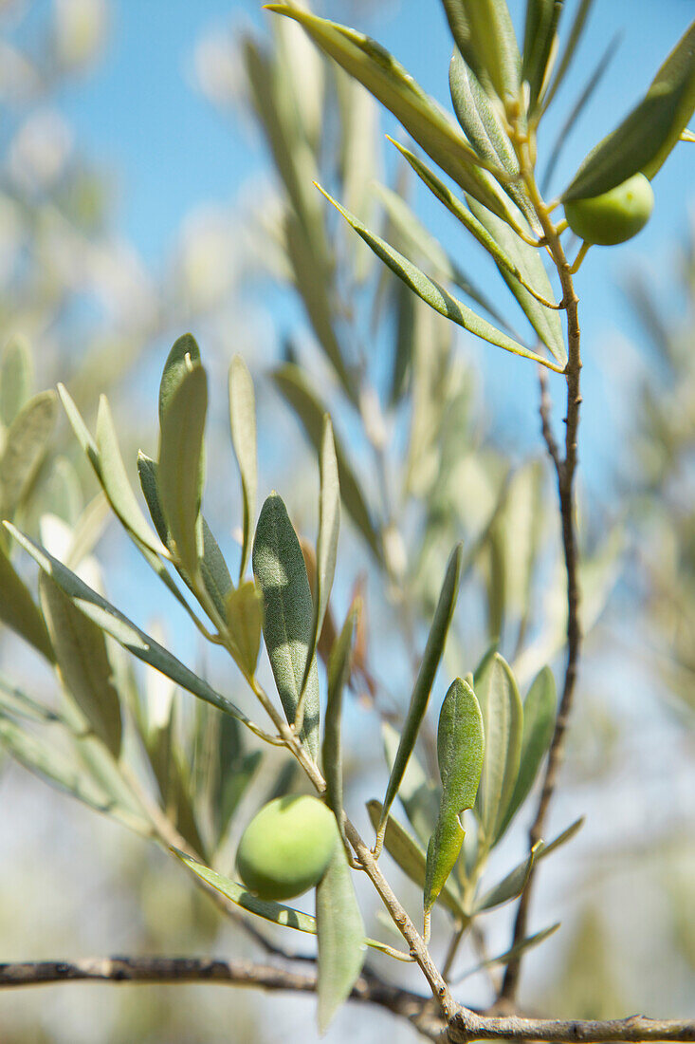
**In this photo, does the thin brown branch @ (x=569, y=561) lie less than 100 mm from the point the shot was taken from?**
no

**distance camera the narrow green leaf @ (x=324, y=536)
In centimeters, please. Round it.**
About 19 cm from the camera.

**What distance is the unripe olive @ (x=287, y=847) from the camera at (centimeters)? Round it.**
19 cm or so.

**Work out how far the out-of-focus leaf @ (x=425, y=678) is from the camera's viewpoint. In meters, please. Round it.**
0.19 m, roughly.

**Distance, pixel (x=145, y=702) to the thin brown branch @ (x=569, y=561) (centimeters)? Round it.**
About 12 cm.

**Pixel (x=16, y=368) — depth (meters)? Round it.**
Close to 0.29 m.

